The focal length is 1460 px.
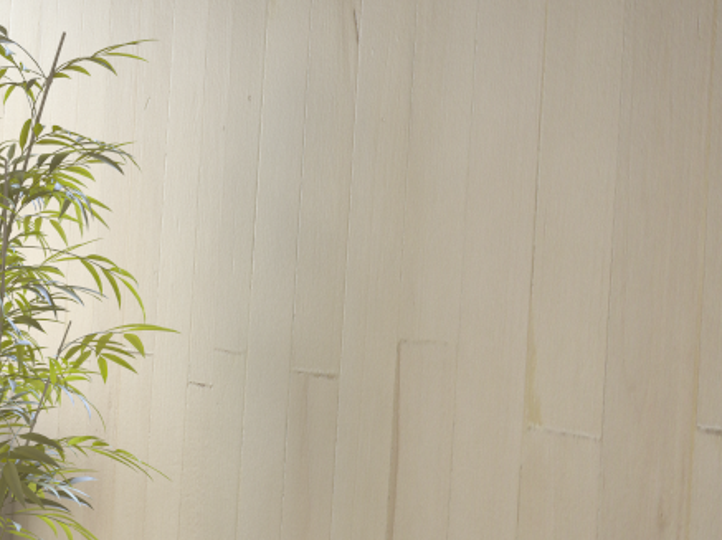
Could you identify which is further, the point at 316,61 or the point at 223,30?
the point at 223,30

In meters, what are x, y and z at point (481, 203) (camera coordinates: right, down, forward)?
(0.20, -0.11, 2.40)

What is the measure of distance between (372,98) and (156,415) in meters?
1.06

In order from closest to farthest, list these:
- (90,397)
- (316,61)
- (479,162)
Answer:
(479,162), (316,61), (90,397)

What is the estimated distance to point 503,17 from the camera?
239 centimetres

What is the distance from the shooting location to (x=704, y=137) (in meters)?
1.99

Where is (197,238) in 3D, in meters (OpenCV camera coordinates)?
(-0.36, -0.07, 3.27)

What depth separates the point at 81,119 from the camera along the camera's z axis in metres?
3.87

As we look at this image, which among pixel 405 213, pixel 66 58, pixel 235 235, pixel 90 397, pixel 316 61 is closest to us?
pixel 405 213

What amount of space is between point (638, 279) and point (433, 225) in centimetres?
52

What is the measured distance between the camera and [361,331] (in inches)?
106

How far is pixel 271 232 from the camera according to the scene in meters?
2.99

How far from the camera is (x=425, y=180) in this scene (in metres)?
2.54

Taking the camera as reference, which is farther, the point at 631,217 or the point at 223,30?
the point at 223,30

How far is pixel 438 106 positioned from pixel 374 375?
1.64 feet

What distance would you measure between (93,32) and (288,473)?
1.49m

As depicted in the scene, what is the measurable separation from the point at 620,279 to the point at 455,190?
445 mm

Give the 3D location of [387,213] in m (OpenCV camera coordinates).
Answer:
(0.05, -0.10, 2.64)

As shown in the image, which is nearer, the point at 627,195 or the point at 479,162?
the point at 627,195

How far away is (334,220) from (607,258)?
30.5 inches

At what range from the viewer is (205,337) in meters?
3.21

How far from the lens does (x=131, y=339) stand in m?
3.14

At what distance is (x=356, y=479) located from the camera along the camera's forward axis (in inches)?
105
